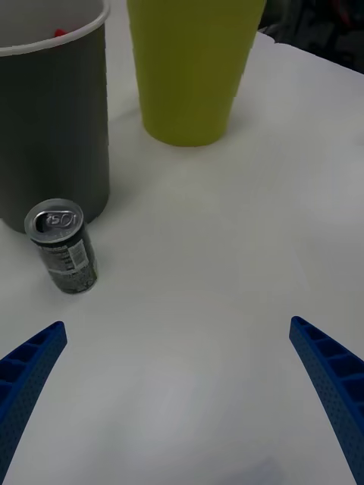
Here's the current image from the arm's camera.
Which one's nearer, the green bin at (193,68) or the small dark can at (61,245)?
small dark can
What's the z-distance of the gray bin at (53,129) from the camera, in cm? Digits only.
27.0
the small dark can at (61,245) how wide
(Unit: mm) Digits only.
49
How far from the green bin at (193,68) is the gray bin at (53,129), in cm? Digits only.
23.2
